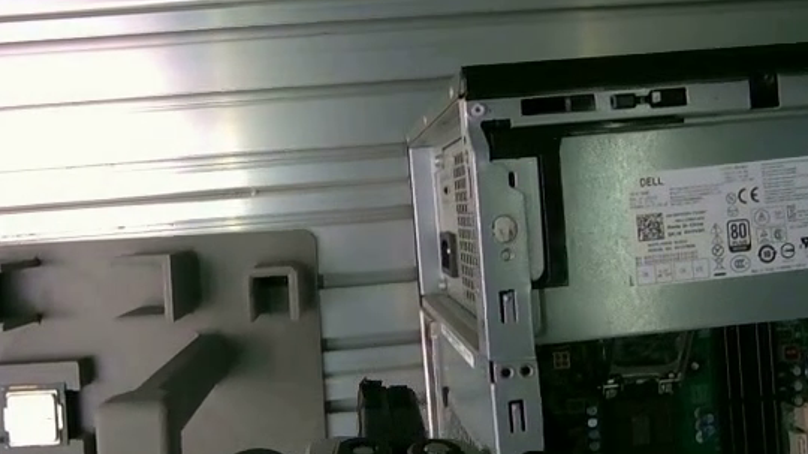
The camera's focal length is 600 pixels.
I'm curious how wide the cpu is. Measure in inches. ~1.4 inches.
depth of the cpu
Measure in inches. ~13.8 inches.
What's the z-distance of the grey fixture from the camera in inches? ~14.5 inches.
